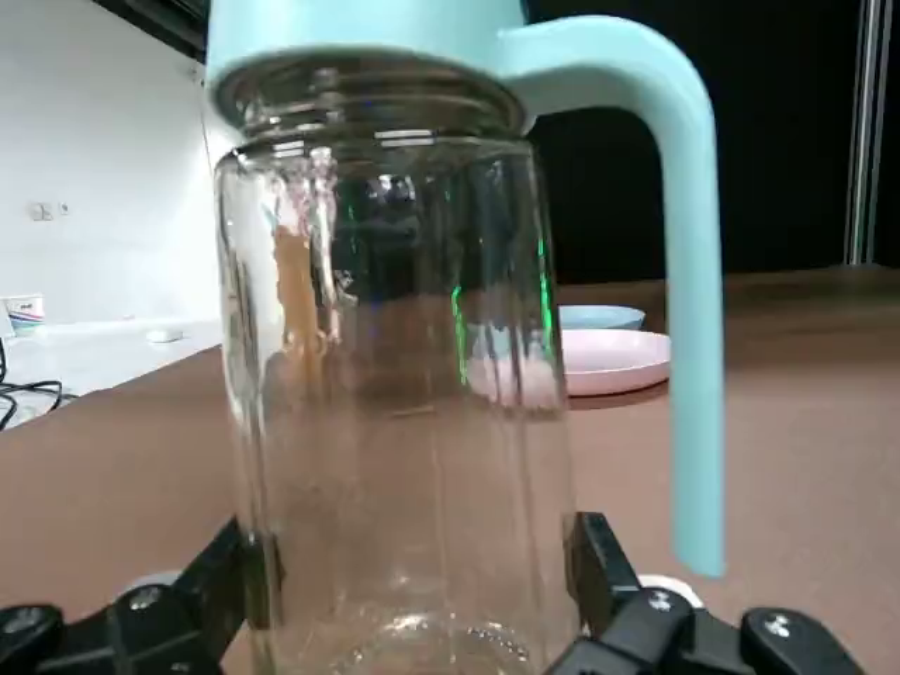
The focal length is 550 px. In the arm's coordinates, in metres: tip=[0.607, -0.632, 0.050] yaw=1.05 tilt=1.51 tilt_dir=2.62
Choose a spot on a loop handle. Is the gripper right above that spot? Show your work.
Loop handle: pixel (688, 280)
Where the gripper would land: (440, 673)
Gap right in the image ≈ 0.062 m
Gap up in the image ≈ -0.035 m (measured parallel to the ground, though from here the point appears above the landing spot)
Image right, in the arm's axes = (cos(yaw), sin(yaw)) = (cos(1.05), sin(1.05)) = (0.498, 0.867)
Image up, in the arm's axes = (-sin(yaw), cos(yaw)) = (-0.867, 0.498)
Move = gap right * image right + gap up * image up = 0.062 * (0.498, 0.867) + (-0.035) * (-0.867, 0.498) = (0.061, 0.036) m
Goal = tip + move = (0.607, -0.632) + (0.061, 0.036) = (0.668, -0.596) m
Distance to move = sqrt(0.061^2 + 0.036^2) = 0.071 m
Lined up (within 0.02 m)? 0.071 >= 0.02, so no
